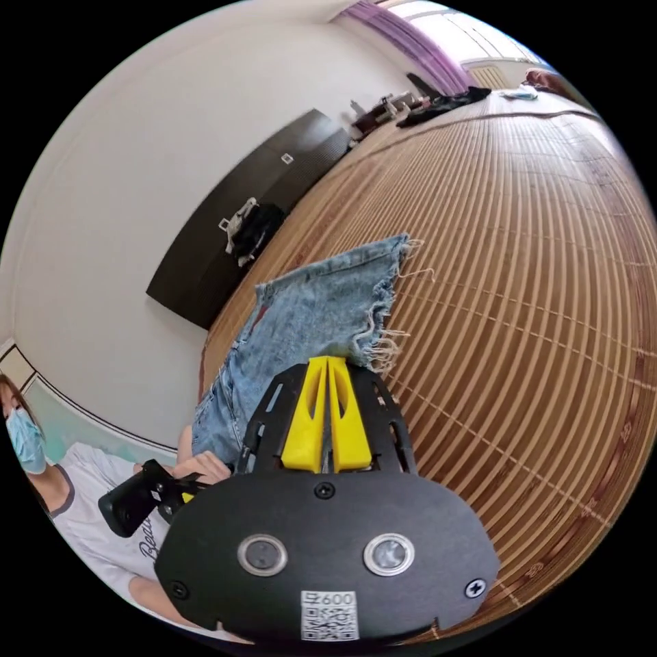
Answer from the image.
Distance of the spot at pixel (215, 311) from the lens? ~54.6 in
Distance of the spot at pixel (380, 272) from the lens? ~8.2 in
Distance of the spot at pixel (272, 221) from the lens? ~37.6 in
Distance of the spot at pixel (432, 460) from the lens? ~3.9 in
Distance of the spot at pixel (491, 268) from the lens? ~4.6 in
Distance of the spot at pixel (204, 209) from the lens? ~43.8 in
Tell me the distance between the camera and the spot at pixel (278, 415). ~2.9 in
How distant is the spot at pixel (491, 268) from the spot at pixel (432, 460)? ~6.0 in
